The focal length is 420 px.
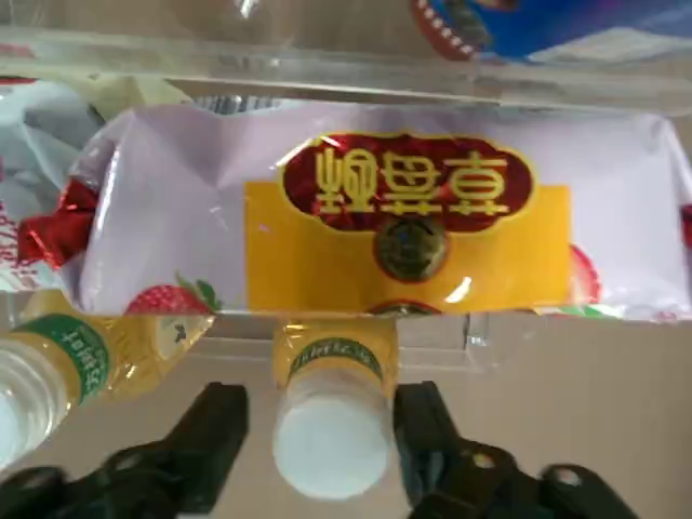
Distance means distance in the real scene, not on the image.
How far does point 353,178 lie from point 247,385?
9.50 inches

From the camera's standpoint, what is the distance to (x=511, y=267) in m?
0.105

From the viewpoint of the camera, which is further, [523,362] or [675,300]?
[523,362]

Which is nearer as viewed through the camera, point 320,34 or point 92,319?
point 92,319

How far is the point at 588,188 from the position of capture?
10.5 centimetres

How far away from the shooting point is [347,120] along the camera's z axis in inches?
4.17

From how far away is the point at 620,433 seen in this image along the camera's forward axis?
31.8cm

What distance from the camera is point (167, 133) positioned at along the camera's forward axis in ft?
0.335

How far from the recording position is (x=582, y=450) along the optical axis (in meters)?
0.321

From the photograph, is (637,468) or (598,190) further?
(637,468)

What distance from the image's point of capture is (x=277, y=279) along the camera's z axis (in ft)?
0.335

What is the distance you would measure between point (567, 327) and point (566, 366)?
0.030 m

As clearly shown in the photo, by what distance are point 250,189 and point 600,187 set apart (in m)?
0.088

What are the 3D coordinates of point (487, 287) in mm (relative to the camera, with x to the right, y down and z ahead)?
(35, 6, 106)

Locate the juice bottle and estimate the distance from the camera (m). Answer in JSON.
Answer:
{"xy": [330, 416], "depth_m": 0.120}

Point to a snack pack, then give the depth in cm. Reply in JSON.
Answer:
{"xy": [377, 233], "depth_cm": 10.3}

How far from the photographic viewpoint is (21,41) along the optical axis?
0.364ft

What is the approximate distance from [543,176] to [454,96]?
33 mm

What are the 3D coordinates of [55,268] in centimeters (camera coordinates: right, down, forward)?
(-7.2, 0.1, 10.2)
